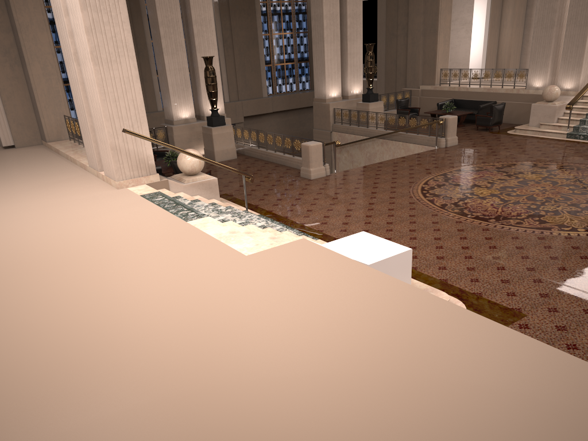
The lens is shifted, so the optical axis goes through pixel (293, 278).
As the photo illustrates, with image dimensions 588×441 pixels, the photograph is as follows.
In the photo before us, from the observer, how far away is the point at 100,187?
340 inches

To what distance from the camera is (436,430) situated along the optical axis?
2.87 meters

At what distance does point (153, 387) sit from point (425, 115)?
19366 millimetres

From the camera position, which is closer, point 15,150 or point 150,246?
point 150,246

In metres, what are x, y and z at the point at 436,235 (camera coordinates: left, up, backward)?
(-2.33, 0.71, -8.29)

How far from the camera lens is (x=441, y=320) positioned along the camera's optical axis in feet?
13.0

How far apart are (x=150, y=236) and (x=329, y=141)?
13.3 metres

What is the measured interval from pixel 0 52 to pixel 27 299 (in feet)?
34.0

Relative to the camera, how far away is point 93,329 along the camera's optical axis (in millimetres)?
4173

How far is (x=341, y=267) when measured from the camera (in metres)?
5.00

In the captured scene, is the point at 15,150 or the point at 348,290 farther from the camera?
the point at 15,150

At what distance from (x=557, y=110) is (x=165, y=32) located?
11634mm

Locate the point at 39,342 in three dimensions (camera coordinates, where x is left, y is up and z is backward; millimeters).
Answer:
(2031, -511, -4045)

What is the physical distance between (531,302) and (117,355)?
4780 mm

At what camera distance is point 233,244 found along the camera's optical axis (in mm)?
5752

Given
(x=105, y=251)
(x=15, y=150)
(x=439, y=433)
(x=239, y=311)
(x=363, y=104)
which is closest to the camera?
(x=439, y=433)

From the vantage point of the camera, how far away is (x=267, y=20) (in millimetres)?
23547

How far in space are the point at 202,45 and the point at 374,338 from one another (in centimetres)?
1369

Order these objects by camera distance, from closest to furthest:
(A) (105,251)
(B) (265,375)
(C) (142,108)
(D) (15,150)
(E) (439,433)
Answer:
(E) (439,433) → (B) (265,375) → (A) (105,251) → (C) (142,108) → (D) (15,150)

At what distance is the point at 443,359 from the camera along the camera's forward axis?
3.50 metres

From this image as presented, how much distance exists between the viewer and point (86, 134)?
9.15 meters

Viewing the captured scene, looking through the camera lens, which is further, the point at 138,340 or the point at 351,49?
the point at 351,49

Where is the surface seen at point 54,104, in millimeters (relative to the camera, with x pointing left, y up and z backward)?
(5953, 4315, -12562)
